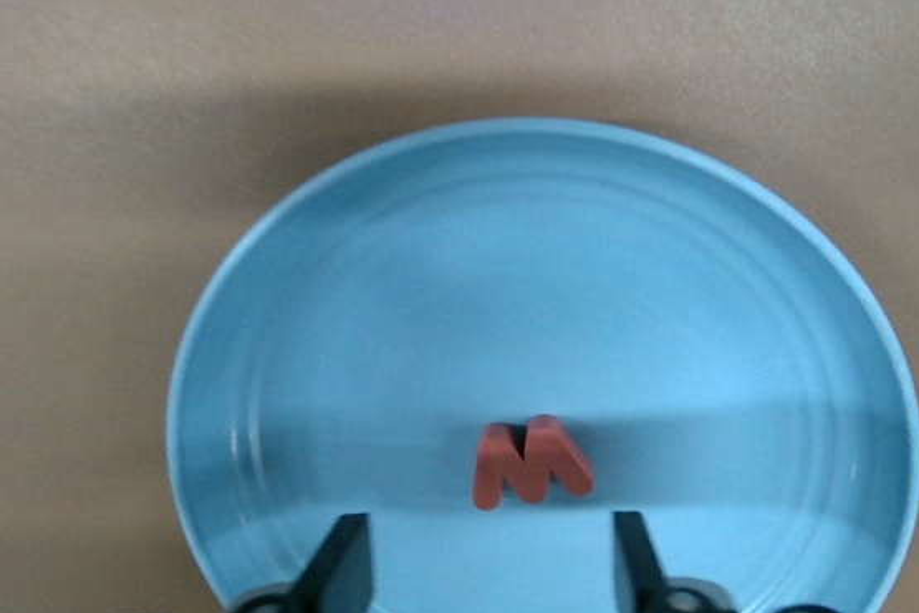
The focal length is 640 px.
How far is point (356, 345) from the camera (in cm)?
17.8
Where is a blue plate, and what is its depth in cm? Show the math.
Pixel: (472, 275)
Edges: (169, 409), (916, 409)
Size in the image = 916 - 169 = 747 px
True size ≈ 18.6 cm
Depth = focal length · true size / size in the image = 640 · 18.6 / 747 = 15.9 cm
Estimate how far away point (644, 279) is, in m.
0.167
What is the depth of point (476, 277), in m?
0.171
